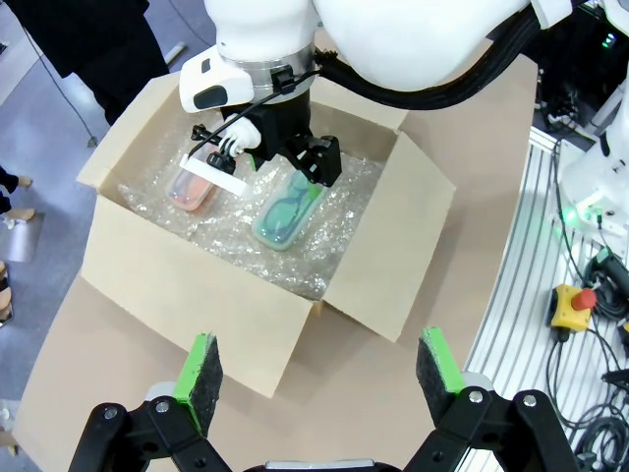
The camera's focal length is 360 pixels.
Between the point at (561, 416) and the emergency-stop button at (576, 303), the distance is twenty-three centimetres.
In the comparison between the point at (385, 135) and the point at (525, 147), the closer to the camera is the point at (385, 135).
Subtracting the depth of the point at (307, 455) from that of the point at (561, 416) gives eleven centimetres.
